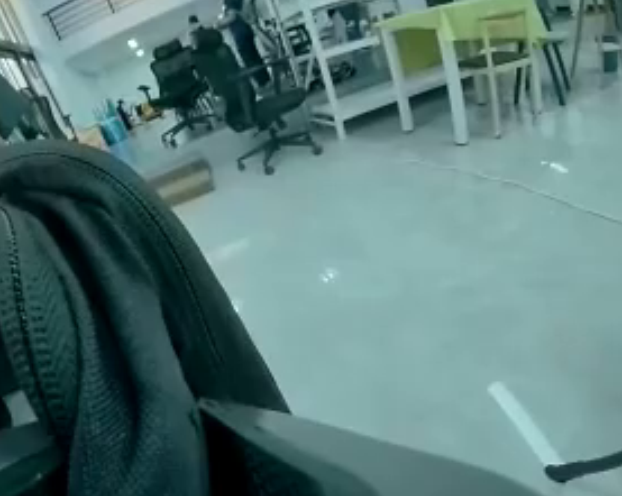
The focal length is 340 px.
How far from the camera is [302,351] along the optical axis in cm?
106.4

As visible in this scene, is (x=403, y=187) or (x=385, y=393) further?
(x=403, y=187)

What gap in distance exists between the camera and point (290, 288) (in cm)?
133.0

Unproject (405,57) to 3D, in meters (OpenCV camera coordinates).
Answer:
(0.685, -1.217, 2.182)

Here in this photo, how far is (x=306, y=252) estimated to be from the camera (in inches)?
59.49

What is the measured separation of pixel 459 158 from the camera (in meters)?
1.91

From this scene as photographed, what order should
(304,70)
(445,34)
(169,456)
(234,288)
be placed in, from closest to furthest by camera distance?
1. (169,456)
2. (234,288)
3. (445,34)
4. (304,70)

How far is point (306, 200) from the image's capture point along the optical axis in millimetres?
1931

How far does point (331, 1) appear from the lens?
7.126 ft

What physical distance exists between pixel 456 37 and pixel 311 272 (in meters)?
1.43

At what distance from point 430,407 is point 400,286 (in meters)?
0.46

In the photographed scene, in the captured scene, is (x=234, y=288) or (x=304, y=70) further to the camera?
(x=304, y=70)

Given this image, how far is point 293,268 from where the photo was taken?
1442 mm

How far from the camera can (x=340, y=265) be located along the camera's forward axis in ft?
4.55

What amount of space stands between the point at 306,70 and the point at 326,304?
2.39m

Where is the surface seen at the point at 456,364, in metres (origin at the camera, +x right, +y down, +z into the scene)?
(0.397, 0.299, 0.923)

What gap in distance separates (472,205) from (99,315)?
164.0cm
